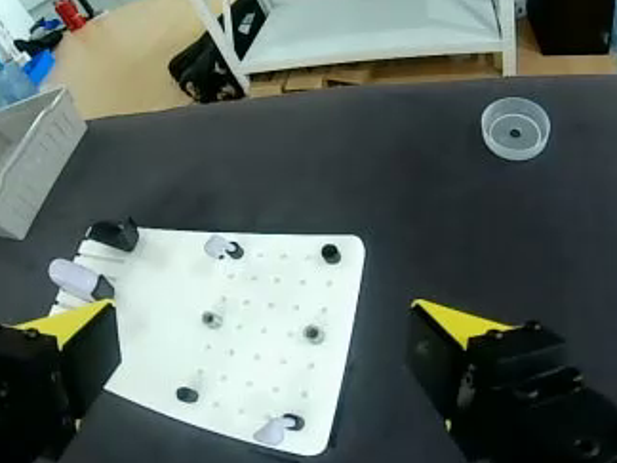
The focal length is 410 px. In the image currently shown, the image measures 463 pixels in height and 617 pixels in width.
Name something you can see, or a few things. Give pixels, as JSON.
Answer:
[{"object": "clear dish", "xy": [511, 128]}]

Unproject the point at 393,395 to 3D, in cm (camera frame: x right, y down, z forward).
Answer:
(5.4, 10.5, 23.8)

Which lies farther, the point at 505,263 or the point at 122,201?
the point at 122,201

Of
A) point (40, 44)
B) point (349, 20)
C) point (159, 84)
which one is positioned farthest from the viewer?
point (40, 44)

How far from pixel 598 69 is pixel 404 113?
4.601 feet

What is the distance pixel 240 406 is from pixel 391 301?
0.12 meters

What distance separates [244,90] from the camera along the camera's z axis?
172.3cm

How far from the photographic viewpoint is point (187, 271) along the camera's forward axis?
1.083ft

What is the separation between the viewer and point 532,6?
4.265 ft

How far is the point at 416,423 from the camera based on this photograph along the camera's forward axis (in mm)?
223

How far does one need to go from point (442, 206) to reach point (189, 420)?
243mm

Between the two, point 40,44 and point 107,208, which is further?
point 40,44

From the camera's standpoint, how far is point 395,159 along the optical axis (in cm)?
33.4

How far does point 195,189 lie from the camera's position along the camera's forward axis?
39.3 centimetres

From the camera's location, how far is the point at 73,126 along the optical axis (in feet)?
1.71

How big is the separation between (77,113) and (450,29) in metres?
1.33

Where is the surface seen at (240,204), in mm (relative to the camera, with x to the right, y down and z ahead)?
(-61, -24, 362)

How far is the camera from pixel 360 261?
0.29 metres
